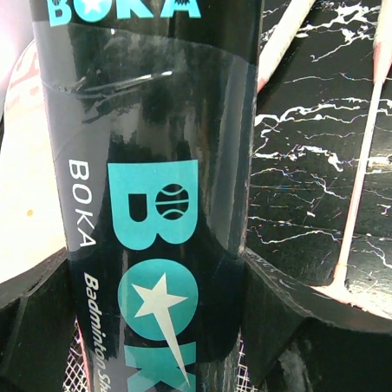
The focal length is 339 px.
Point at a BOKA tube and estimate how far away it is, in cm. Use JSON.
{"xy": [153, 192], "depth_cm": 9.0}
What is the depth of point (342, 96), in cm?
37.0
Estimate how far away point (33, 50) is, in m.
0.67
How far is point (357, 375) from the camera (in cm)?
5.7
